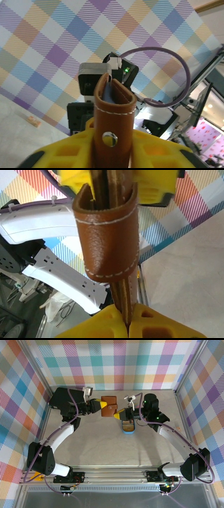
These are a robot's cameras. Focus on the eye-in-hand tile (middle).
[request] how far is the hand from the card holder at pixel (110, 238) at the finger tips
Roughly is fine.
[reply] 0.05 m
